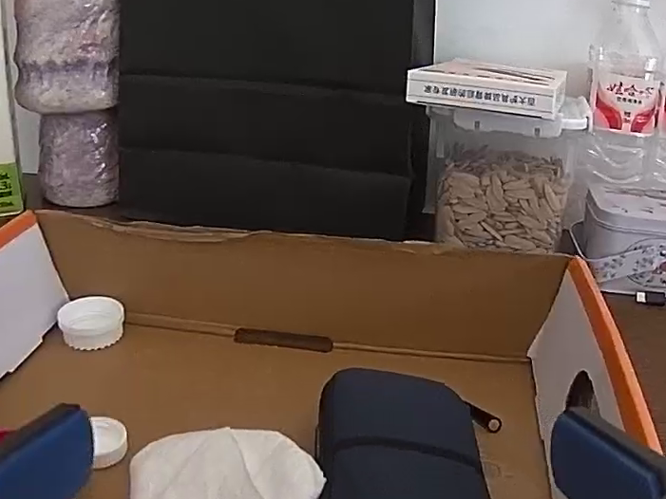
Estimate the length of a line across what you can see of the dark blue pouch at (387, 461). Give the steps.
Real size ≈ 6.8 cm
Edge pixels: (316, 453), (484, 472)
Apparent size = sqrt((484 - 316)^2 + (472 - 453)^2) = 169 px
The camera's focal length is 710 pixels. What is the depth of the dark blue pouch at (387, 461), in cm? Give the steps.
Depth = focal length * real size / apparent size = 710 * 6.8 / 169 = 28.6 cm
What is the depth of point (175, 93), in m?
0.56
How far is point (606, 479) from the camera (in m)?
0.10
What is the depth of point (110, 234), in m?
0.41
